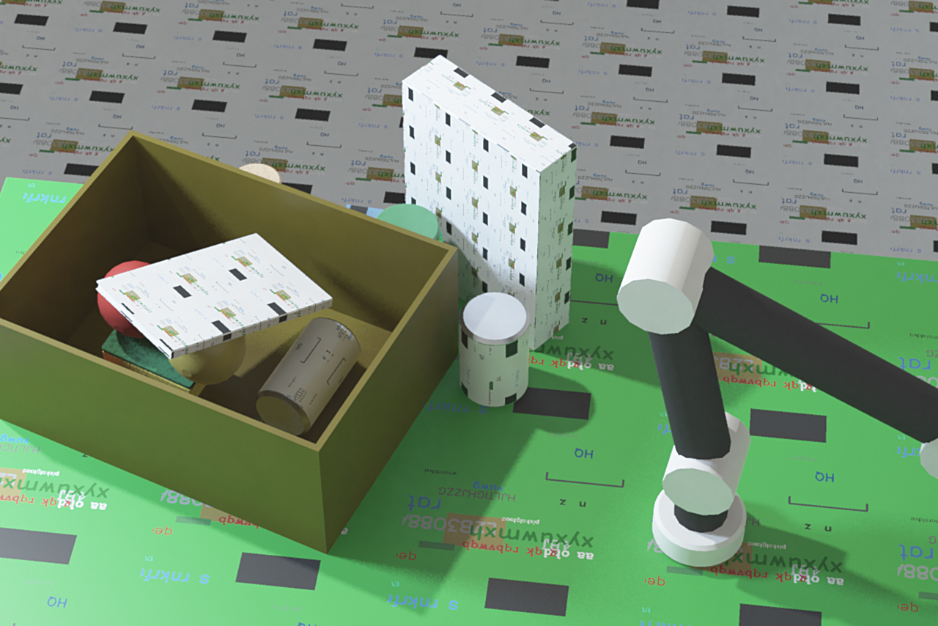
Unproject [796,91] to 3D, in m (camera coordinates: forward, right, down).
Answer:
(4.064, 0.590, -0.400)

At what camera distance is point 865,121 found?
157.95 inches

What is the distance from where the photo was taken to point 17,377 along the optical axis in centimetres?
233.5

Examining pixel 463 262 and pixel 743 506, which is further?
pixel 463 262

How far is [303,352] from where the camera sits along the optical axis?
2.385m

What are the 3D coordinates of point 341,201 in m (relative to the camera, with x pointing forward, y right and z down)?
(3.880, -0.219, -0.192)

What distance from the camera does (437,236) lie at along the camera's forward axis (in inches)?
95.25

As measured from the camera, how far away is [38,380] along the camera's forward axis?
2.318 m

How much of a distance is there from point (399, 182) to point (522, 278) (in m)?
1.524

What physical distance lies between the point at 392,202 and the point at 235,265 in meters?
1.515

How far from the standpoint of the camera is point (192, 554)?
7.531ft

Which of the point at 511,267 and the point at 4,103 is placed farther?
the point at 4,103

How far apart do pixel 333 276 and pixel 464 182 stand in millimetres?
193

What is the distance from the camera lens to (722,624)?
2.239 m

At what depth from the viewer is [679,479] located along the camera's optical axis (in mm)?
2197

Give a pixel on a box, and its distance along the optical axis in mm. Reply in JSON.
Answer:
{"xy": [493, 190], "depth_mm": 2351}

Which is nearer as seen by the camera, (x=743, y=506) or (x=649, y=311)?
(x=649, y=311)

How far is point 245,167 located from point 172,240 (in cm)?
12.5
